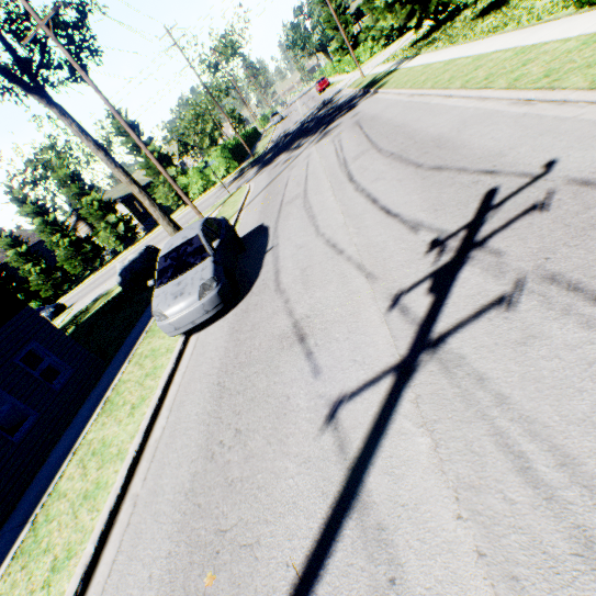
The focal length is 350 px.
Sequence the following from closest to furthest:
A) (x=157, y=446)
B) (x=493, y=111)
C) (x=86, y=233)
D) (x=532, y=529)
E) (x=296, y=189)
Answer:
(x=532, y=529)
(x=157, y=446)
(x=493, y=111)
(x=296, y=189)
(x=86, y=233)

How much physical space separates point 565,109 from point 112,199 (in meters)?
44.4

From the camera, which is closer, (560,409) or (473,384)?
(560,409)

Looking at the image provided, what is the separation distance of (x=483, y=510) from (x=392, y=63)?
101 ft

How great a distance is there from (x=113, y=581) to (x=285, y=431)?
2530 mm

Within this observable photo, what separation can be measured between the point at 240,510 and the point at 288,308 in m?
3.47

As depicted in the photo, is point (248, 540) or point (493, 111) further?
point (493, 111)

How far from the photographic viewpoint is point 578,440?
240cm

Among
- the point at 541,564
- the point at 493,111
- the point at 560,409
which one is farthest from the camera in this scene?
the point at 493,111

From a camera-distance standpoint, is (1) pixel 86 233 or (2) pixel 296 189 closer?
(2) pixel 296 189

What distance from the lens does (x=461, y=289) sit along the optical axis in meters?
4.19

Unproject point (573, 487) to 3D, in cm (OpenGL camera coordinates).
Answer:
(176, -122, -223)

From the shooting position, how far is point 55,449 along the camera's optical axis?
7.57m

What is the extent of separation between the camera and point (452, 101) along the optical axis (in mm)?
10311

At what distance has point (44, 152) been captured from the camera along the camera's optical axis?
2195 inches

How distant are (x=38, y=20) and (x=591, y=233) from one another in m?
16.9

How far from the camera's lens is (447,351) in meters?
3.61

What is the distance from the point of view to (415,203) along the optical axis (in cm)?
666

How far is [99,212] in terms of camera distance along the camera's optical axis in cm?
3707

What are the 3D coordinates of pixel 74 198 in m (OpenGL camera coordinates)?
(-23.24, 10.35, -36.66)

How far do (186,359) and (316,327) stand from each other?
3451mm

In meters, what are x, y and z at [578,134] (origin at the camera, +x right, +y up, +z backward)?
(4.20, 2.44, -5.26)

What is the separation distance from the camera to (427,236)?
5.54 metres
